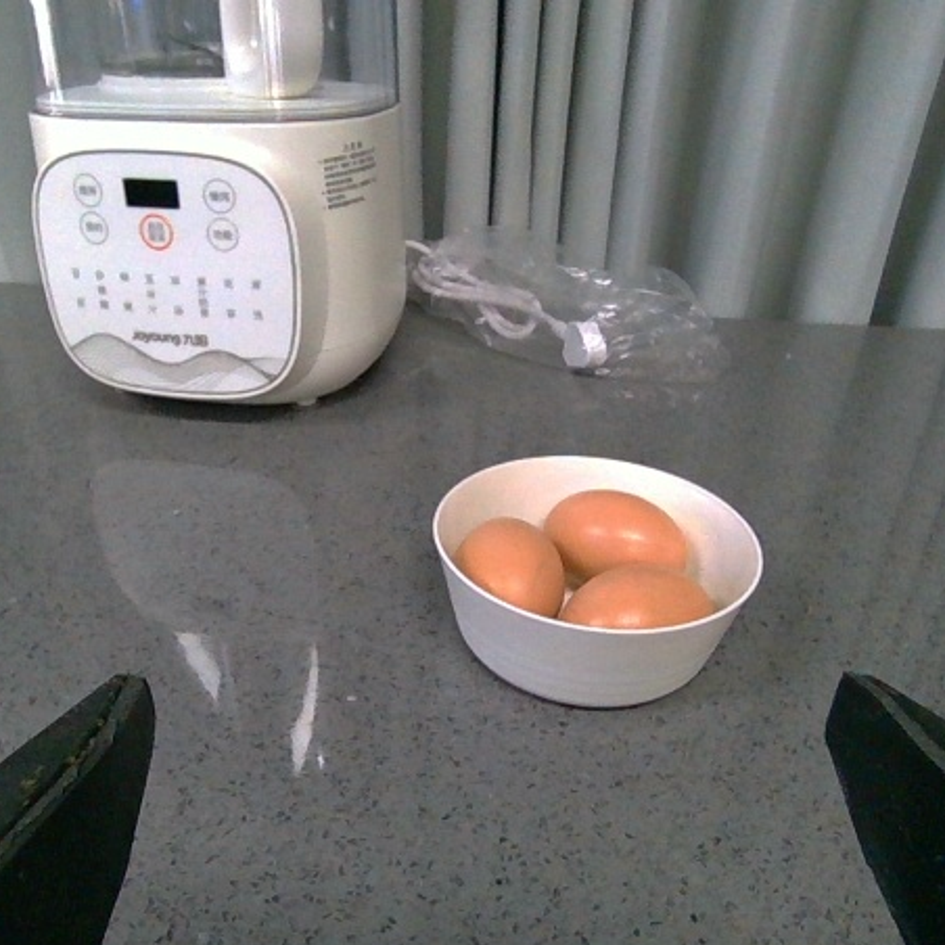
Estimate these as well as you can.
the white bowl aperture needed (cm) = 11
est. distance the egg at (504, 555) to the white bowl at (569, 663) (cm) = 5
